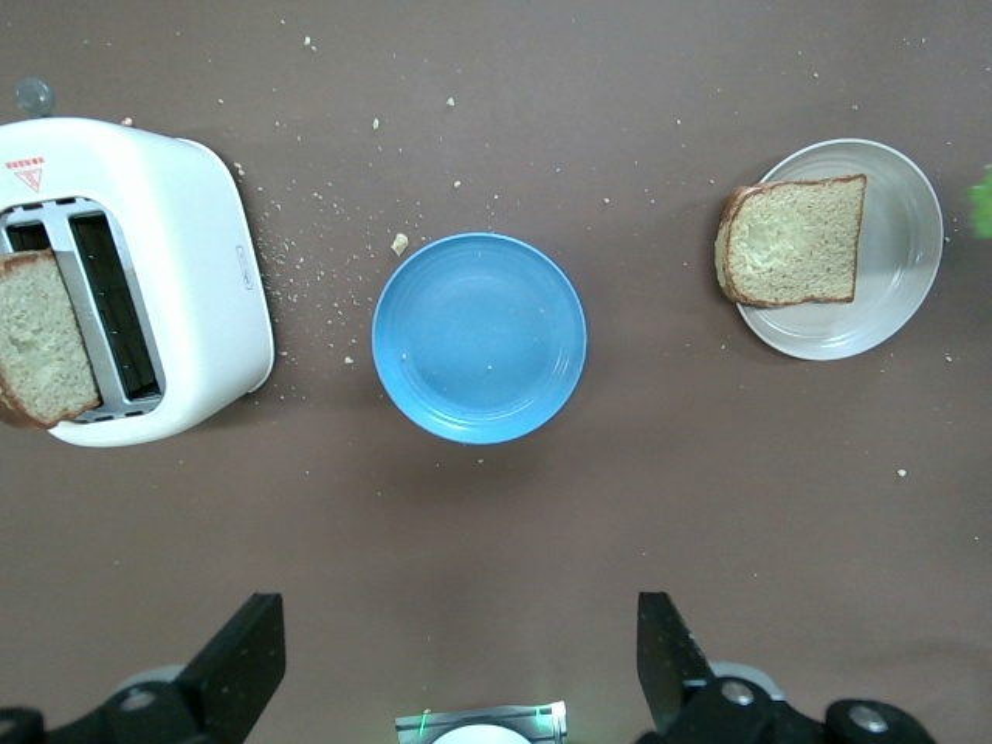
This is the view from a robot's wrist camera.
Question: Sliding the camera sideways to centre the toaster near 140,213, which way should it move, left or right?
Answer: left

Question: With columns numbered from the left edge, is the column shift that would bring the toaster near 140,213 to the centre negative or positive?
Answer: positive

